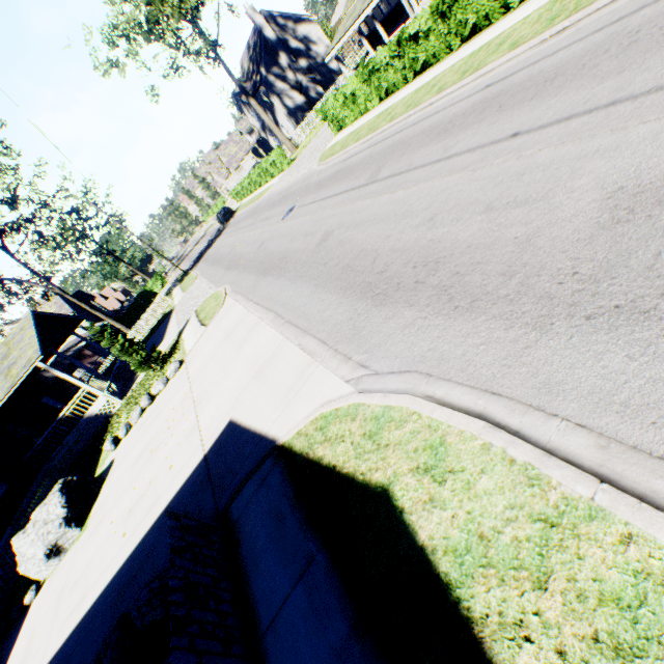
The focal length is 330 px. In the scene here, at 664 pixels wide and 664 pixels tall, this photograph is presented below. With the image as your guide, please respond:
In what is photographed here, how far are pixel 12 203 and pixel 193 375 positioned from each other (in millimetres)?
28108

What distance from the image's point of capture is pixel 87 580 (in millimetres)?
7914

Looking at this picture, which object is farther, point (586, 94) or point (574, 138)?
point (586, 94)

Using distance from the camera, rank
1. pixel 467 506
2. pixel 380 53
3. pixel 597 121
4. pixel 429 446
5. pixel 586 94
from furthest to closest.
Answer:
pixel 380 53, pixel 586 94, pixel 597 121, pixel 429 446, pixel 467 506

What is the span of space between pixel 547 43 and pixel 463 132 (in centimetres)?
263

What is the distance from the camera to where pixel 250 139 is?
53.6m

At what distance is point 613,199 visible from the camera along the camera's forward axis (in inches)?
152

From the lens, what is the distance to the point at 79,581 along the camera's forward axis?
8.23m

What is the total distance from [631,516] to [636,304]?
1875 millimetres

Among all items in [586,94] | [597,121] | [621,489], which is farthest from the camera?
[586,94]

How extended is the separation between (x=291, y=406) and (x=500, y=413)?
3.69 m

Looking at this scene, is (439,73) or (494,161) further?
(439,73)

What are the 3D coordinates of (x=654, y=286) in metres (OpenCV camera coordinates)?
(2.93, -0.41, 3.02)

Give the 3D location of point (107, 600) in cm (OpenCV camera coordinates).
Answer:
(-452, 540, 668)

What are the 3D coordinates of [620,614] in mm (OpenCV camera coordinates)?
(1729, 1691, 1986)

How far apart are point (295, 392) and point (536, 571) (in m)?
4.47

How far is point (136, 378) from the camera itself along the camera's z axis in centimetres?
2069

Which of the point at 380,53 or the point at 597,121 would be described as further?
the point at 380,53

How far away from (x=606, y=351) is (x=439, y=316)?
2017 millimetres

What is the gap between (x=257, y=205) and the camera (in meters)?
29.7

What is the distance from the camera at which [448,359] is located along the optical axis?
164 inches

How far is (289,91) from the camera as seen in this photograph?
39969 mm

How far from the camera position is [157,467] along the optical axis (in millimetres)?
9094
